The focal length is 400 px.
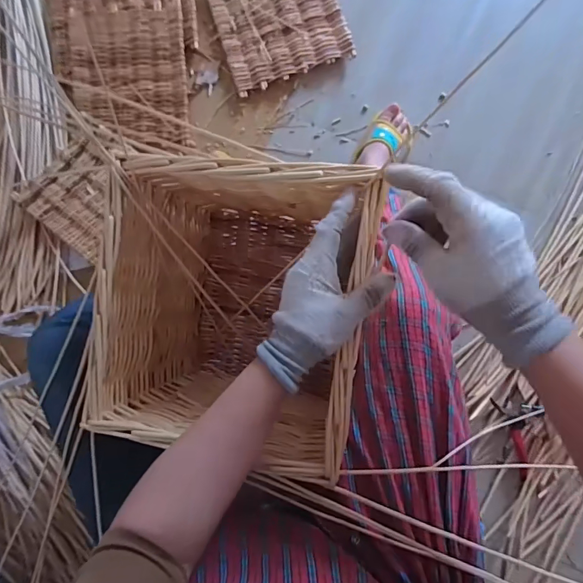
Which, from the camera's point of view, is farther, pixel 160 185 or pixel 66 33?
pixel 66 33

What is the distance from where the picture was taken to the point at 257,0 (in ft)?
2.982

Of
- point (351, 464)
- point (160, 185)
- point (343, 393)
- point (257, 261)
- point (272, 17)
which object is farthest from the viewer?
point (272, 17)

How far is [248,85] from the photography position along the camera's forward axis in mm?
889

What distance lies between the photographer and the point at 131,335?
0.487m

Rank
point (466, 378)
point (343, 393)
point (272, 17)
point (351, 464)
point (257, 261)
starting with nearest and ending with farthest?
point (343, 393) < point (351, 464) < point (257, 261) < point (466, 378) < point (272, 17)

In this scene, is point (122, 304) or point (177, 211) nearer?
point (122, 304)

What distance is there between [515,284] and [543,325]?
0.036 meters

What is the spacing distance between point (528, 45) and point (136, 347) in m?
0.973

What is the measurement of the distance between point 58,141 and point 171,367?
0.618 meters

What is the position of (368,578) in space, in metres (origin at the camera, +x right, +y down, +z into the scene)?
(0.073, 0.282, 0.390)

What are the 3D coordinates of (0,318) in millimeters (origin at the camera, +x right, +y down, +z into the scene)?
(-627, 60, 810)

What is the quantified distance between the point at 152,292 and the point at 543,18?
972 millimetres

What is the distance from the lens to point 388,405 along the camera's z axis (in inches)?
17.65

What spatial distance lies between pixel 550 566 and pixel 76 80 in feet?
4.499

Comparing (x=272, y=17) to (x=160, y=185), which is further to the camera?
(x=272, y=17)

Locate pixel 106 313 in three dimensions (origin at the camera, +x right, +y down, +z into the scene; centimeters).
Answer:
(-20.7, 2.5, 42.9)

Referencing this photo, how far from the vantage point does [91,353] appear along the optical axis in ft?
1.406

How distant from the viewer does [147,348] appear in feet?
1.728

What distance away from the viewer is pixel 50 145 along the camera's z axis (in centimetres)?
87.3

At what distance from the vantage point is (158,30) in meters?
0.873

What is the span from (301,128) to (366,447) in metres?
0.693

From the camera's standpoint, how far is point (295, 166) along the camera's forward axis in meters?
0.392
